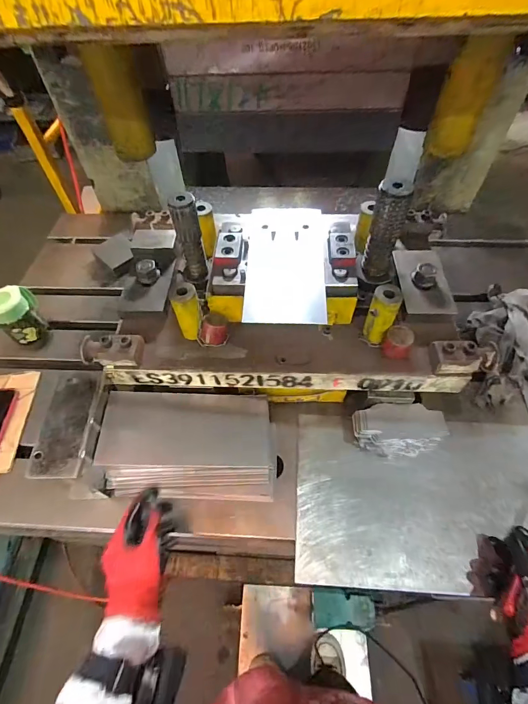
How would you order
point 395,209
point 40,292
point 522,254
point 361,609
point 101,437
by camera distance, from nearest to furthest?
point 395,209
point 101,437
point 40,292
point 522,254
point 361,609

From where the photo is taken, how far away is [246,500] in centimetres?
57.4

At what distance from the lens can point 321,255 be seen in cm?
57.4

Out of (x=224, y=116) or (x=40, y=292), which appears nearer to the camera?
(x=224, y=116)

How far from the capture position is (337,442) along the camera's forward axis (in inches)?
24.60

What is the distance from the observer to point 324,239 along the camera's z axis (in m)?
0.595

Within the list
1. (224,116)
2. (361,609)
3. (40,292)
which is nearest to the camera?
(224,116)

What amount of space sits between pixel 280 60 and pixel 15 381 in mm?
714

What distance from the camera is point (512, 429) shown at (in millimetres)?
634

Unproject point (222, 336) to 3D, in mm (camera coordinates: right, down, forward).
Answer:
(-67, -25, 578)

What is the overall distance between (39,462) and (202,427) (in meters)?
0.255

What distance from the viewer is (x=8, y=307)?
0.687 m

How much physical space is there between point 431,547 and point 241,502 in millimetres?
291

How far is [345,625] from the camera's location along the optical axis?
41.20 inches

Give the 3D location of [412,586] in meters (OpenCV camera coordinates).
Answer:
(0.211, 0.333, 0.511)

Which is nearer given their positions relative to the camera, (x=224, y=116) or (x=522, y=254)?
(x=224, y=116)

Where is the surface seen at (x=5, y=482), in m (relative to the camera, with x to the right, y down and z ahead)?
(-0.476, 0.240, 0.665)

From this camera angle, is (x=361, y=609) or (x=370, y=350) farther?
(x=361, y=609)

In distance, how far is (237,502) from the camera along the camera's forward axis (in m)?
0.573

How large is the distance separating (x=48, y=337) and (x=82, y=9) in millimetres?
773

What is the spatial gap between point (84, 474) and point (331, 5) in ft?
1.827

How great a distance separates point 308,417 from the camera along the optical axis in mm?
650

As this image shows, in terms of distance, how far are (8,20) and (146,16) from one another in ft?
0.161
